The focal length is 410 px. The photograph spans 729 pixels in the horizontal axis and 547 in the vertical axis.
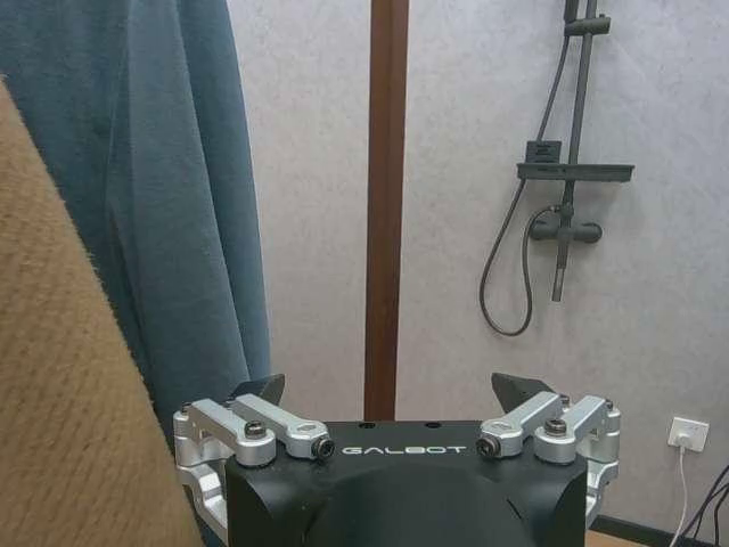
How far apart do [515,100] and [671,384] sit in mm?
878

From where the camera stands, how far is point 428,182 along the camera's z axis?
1.254m

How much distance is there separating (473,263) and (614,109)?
53.5 centimetres

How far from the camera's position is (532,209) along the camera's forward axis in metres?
1.149

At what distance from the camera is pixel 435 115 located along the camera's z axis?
121.1cm

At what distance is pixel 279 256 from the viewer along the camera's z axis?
4.730 feet

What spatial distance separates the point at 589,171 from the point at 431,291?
0.545 metres

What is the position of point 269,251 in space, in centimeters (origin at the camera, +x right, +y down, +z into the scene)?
(-30.4, -6.6, 145.6)

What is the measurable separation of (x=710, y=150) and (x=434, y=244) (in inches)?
27.92

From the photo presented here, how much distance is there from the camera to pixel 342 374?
1433 mm

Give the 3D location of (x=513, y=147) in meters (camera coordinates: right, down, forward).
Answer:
(0.440, -0.342, 1.147)

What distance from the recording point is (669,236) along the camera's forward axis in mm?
1045

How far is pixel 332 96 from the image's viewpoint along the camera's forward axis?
128.6 centimetres

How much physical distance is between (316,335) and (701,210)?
114.8 cm

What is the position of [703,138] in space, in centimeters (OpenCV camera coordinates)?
(84.0, -31.8, 98.7)

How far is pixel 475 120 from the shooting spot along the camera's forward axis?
3.843 ft

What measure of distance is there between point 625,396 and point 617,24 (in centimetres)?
97.7

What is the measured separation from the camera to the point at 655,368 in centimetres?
110.8
